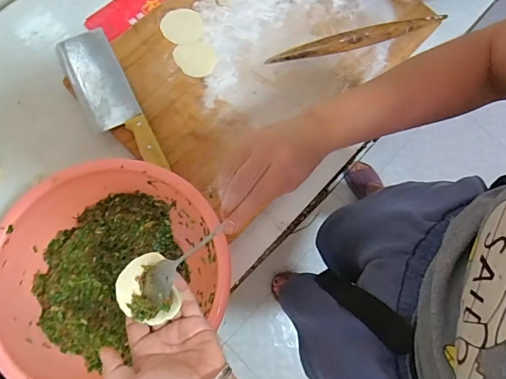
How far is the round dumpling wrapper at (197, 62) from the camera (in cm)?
65.5
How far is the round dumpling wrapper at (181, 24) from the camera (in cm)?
67.0
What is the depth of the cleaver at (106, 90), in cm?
61.5
